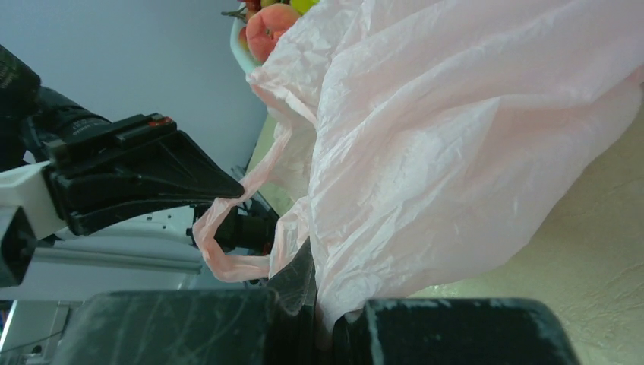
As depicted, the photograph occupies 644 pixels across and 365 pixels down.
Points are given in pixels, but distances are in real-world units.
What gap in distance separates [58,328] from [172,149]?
1.12 meters

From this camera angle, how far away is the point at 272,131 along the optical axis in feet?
2.48

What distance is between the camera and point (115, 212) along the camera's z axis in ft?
0.85

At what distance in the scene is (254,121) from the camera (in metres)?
0.85

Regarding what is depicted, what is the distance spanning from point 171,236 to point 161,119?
31.1 cm

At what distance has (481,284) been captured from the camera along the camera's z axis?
311 millimetres

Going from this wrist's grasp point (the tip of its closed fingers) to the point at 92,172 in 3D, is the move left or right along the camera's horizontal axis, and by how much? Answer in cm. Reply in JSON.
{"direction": "left", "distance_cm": 16.9}

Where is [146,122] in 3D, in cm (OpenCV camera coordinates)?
(-15.6, -5.6, 28.0)

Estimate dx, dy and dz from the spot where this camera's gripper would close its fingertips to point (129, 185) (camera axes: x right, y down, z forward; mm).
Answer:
(-151, -27, 103)

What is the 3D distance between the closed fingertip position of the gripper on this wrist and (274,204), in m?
0.53

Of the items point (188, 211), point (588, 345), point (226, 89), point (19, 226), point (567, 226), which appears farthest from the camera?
point (226, 89)

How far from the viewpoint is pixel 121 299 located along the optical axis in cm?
3.3

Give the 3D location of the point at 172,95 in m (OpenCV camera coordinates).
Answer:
(-0.349, -0.206, 0.737)

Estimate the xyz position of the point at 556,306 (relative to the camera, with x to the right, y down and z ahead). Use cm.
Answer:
(18.2, 9.5, 26.0)

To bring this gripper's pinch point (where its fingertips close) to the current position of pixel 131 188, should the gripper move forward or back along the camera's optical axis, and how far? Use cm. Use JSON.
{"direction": "forward", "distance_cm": 10.6}

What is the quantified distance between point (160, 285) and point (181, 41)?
72.8cm

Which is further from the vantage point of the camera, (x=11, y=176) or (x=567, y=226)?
(x=567, y=226)

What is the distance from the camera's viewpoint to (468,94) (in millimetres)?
124

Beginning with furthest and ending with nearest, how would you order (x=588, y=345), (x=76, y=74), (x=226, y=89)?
(x=226, y=89)
(x=76, y=74)
(x=588, y=345)

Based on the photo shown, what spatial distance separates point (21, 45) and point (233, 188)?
24.27 inches

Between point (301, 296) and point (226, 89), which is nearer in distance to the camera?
point (301, 296)

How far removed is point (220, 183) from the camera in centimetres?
28.3

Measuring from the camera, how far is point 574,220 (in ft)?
0.86

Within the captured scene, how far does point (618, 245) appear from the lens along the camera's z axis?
0.785 feet

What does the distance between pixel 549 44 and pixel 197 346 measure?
0.15 meters

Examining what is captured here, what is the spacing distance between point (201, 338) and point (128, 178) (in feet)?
0.85

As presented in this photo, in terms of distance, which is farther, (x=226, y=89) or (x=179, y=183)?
(x=226, y=89)
